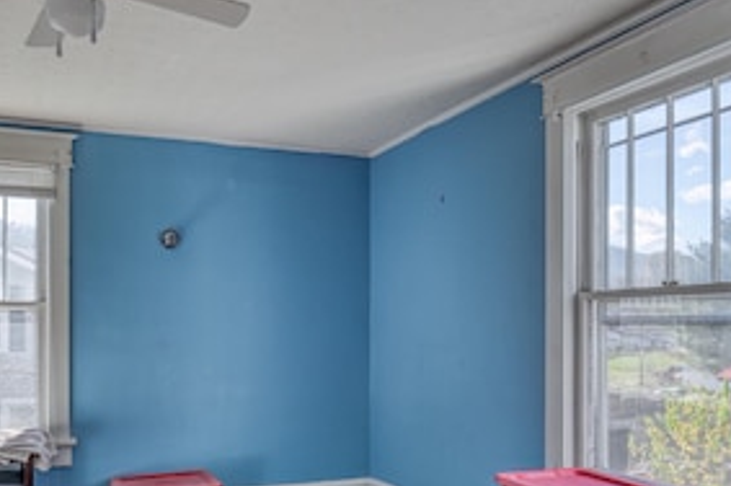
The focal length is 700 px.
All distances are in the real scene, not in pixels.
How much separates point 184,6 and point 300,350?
2743mm

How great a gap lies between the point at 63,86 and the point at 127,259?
110cm

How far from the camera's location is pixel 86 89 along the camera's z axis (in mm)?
3527

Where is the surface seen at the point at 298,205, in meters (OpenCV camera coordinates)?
(-0.46, -0.22, 4.66)

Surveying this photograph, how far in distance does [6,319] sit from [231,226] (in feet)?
4.70

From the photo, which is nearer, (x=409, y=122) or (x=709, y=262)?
(x=709, y=262)

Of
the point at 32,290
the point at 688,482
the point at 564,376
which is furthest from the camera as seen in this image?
the point at 32,290

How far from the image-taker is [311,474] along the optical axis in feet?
14.6

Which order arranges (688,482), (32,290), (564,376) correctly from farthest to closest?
1. (32,290)
2. (564,376)
3. (688,482)

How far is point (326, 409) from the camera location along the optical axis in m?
4.57

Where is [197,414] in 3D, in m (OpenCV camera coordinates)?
(-1.06, 1.08, 4.23)

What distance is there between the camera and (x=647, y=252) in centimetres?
285

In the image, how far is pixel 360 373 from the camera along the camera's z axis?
4716 millimetres

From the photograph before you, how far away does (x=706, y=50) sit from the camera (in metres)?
2.58

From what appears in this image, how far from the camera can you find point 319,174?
4753mm

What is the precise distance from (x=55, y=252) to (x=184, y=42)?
165cm

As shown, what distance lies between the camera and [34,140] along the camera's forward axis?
3.98 meters

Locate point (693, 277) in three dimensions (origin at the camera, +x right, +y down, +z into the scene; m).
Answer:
(1.17, 0.15, 2.63)

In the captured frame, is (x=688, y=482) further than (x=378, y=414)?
No

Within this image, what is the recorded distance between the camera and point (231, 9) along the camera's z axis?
2.25 meters

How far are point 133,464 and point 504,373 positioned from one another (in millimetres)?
2252

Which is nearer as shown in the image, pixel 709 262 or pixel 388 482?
pixel 709 262

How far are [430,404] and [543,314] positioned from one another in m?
1.10
